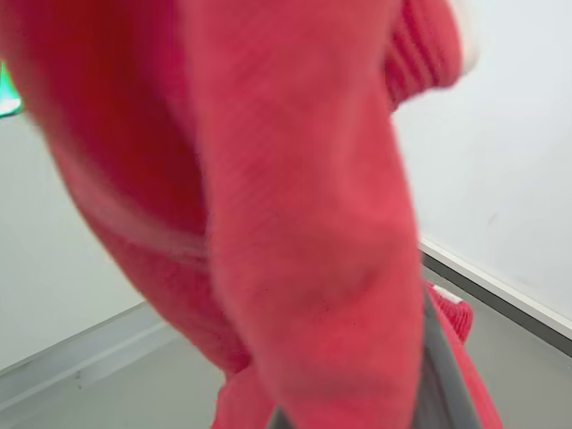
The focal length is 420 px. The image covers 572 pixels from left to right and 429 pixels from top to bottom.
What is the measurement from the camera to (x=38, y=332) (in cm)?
76.6

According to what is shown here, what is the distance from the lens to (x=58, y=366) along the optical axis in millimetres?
802

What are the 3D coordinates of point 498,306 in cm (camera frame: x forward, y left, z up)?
(66.8, -36.2, -16.4)

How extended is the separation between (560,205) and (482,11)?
0.916 feet

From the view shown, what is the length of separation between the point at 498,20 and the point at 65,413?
859 millimetres

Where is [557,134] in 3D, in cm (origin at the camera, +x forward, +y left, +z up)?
(45.7, -33.5, 9.9)

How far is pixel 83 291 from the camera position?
768 millimetres

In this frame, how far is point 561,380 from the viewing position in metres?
0.547

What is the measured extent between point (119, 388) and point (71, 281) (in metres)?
0.189

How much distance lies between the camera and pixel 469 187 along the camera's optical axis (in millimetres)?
629

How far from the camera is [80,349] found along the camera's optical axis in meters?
0.810

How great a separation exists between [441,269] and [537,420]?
12.08 inches

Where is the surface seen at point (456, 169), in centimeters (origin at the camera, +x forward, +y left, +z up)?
(63.5, -27.4, 7.1)

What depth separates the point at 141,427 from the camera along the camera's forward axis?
26.89 inches

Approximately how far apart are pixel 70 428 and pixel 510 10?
2.818 feet

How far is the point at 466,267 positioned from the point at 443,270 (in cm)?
5.8

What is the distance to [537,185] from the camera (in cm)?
51.3

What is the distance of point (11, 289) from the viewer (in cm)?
71.8

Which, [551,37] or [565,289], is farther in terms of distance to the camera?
[565,289]
